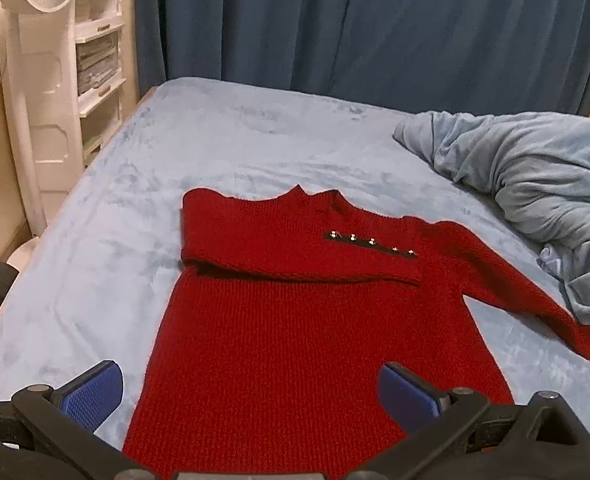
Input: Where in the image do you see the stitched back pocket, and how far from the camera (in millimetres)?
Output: Not in view.
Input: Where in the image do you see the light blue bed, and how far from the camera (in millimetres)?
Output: <94, 243>, 551 millimeters
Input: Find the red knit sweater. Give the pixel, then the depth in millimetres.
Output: <306, 333>, 487 millimeters
